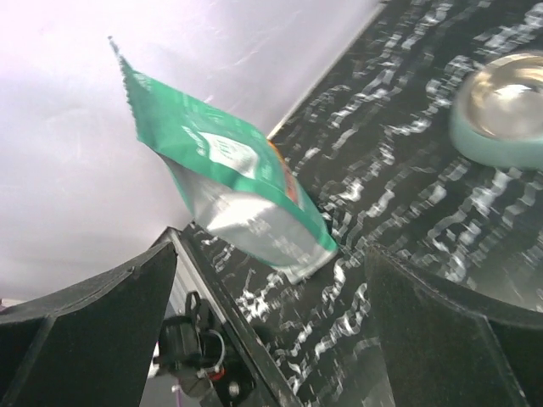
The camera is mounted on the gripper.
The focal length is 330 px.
> From the camera's point of view, is the point at (512, 106) or the point at (159, 43) farther away?
the point at (159, 43)
> Does the point at (405, 204) sit beyond the 10 in mark from the camera?
yes
> what's the real distance the point at (512, 106) to the point at (316, 364)
(in inches)
18.1 in
> Looking at this photo, what's the depth of the point at (316, 364) in inches?
19.4 in
